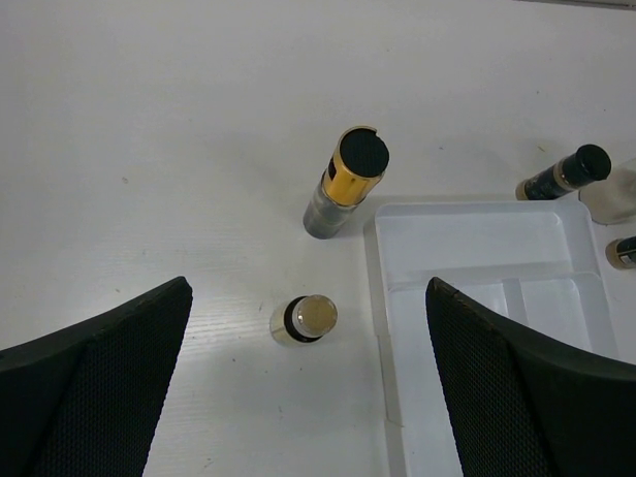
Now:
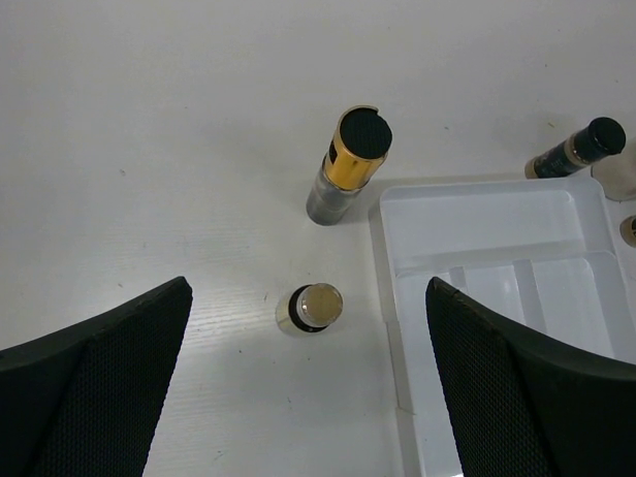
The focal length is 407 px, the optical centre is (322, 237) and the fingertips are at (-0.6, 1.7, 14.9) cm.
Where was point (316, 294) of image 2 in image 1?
[312, 304]
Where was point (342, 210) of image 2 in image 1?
[338, 224]
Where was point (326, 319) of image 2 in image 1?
[321, 330]
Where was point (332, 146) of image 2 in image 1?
[332, 163]
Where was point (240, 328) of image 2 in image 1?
[234, 337]
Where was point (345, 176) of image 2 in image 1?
[343, 192]
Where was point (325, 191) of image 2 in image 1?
[323, 206]
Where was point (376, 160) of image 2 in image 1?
[373, 178]
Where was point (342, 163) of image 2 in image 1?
[340, 180]
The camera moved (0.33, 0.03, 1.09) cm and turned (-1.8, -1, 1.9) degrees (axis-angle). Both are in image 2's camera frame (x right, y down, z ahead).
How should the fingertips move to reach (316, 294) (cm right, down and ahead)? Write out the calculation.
Match in image 1: (312, 304)
Lens distortion: small
Corrected for the turn = (312, 304) rotated by (1.8, 1, -1.9) degrees = (321, 291)
Parallax in x = 321 - 316 = 5 px, too small to triangulate
Depth by eye ~ 26.6 cm
Right of the camera = (x - centre x) * depth / focal length = (316 - 322) * 26.6 / 407 = -0.4 cm
Down from the camera = (y - centre y) * depth / focal length = (294 - 237) * 26.6 / 407 = 3.7 cm
Offset = (right, down, depth) - fingertips = (-0.4, 3.7, 26.6) - (-0.6, 1.7, 14.9) = (0.2, 2.0, 11.7) cm
If I closed now, would that point be between the fingertips? no
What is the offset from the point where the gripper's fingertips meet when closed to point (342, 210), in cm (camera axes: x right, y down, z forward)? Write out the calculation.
Match in image 1: (338, 224)
Lens distortion: small
Corrected for the turn = (338, 224) rotated by (1.8, 1, -1.9) degrees = (344, 211)
Parallax in x = 344 - 342 = 2 px, too small to triangulate
Depth by eye ~ 38.4 cm
Right of the camera = (x - centre x) * depth / focal length = (342 - 322) * 38.4 / 407 = 1.9 cm
Down from the camera = (y - centre y) * depth / focal length = (210 - 237) * 38.4 / 407 = -2.5 cm
Offset = (right, down, depth) - fingertips = (1.9, -2.5, 38.4) - (-0.6, 1.7, 14.9) = (2.5, -4.2, 23.5) cm
If I closed now, would that point be between the fingertips? no
